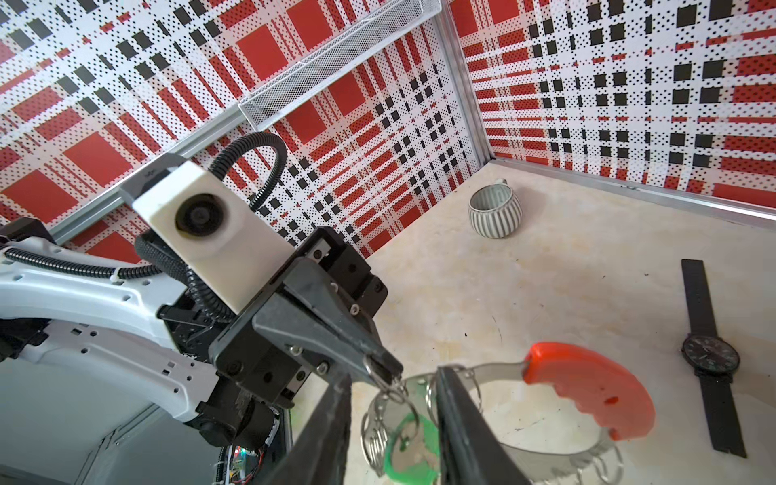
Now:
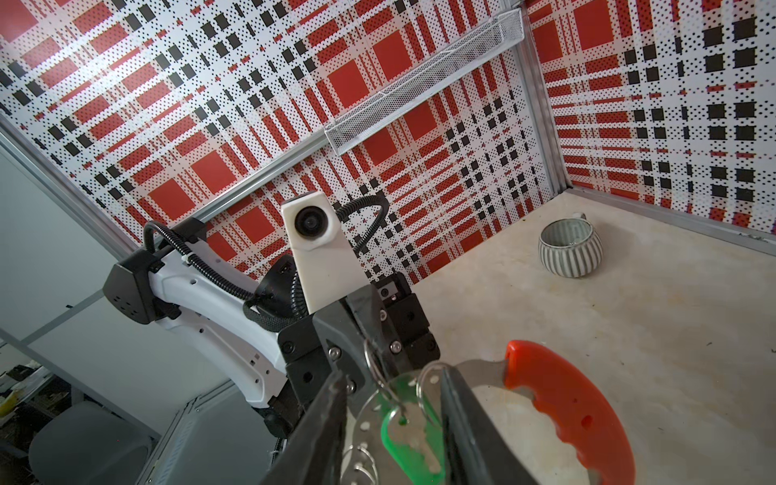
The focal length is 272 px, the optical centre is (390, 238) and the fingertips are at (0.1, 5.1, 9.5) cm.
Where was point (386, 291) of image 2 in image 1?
[319, 252]
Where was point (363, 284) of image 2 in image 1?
[288, 255]
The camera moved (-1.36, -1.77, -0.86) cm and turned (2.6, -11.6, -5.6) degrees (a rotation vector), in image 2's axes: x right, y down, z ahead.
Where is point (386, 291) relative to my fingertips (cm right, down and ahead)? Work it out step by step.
Match in image 1: (319, 252)
Lens distortion: small, but non-square pixels can throw off triangulation
Depth by eye ≈ 21.2 cm
Right of the camera ≈ -0.3 cm
Down from the camera ≈ 3.8 cm
Offset = (right, down, depth) - fingertips = (-0.3, 3.8, 21.2) - (0.1, 5.1, 9.5) = (-0.4, -1.3, 11.7) cm
If I closed now, would that point be between the fingertips? no
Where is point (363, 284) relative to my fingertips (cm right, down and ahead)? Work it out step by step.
Match in image 1: (288, 255)
Lens distortion: small, but non-square pixels can throw off triangulation
Depth by eye ≈ 19.9 cm
Right of the camera ≈ -2.0 cm
Down from the camera ≈ 3.1 cm
Offset = (right, down, depth) - fingertips = (-2.0, 3.1, 19.9) - (0.1, 5.1, 9.5) = (-2.1, -2.0, 10.4) cm
If I closed now, would that point be between the fingertips? no
